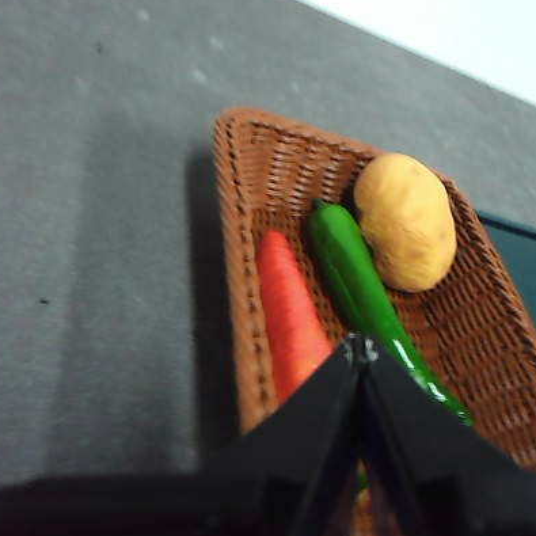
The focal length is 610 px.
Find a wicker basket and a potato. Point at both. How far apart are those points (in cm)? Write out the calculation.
Wicker basket: pixel (262, 164), depth ≈ 39.7 cm
Potato: pixel (405, 221), depth ≈ 37.8 cm
Difference in the image plane ≈ 9.8 cm
Depth difference = 39.7 - 37.8 = 1.9 cm
Distance = sqrt(difference in the image plane^2 + depth difference^2) = sqrt(9.8^2 + 1.9^2) = 10.0 cm
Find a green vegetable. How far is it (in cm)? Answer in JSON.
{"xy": [364, 289], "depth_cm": 35.5}
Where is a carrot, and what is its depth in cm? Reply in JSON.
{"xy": [292, 330], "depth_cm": 29.6}
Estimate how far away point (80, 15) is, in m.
0.48
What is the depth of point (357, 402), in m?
0.11
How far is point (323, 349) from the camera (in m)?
0.29
